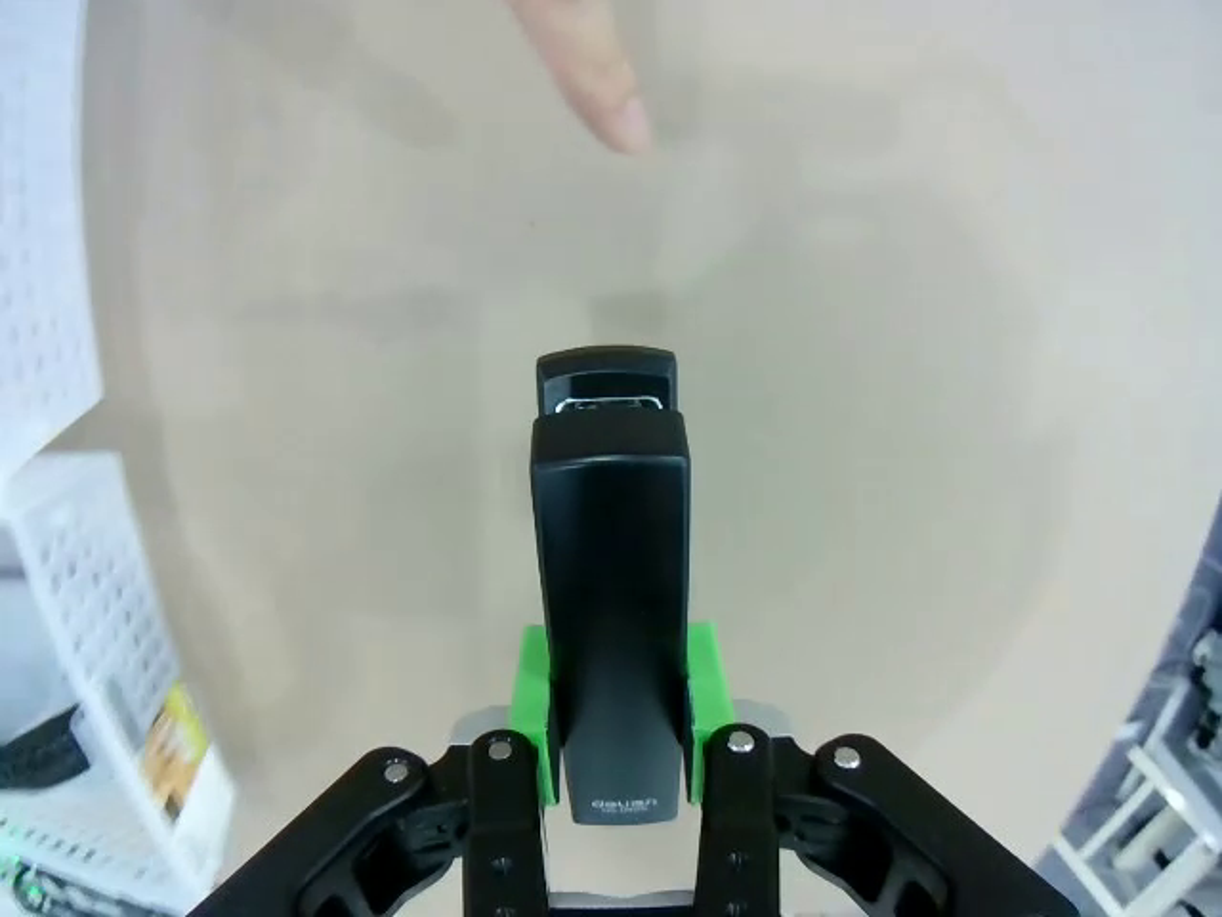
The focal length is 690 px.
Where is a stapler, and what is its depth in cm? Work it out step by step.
Location: (611, 575)
Edges: (540, 586), (687, 584)
Size in the image = sqrt((687 - 540)^2 + (586 - 584)^2) = 147 px
Actual size: about 2.5 cm
Depth = focal length * actual size / size in the image = 690 * 2.5 / 147 = 11.7 cm
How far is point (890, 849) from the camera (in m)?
0.085
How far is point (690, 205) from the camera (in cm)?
19.7
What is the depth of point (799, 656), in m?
0.266
